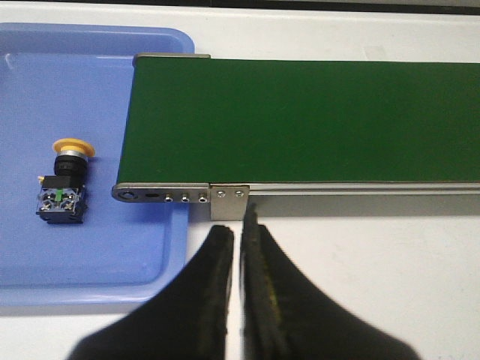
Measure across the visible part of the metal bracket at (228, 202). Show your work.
Real size ≈ 3.2 cm
Endpoints: (211, 202), (247, 202)
Size in the image = 247 − 211 = 36 px
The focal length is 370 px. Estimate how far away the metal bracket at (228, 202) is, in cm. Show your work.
Distance from the camera = focal length × real size / size in the image = 370 × 3.2 / 36 = 32.9 cm
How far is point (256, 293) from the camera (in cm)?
8.0
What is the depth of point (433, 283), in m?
0.34
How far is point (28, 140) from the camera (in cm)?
40.0
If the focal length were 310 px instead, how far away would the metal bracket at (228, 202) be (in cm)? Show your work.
Distance from the camera = focal length × real size / size in the image = 310 × 3.2 / 36 = 27.6 cm
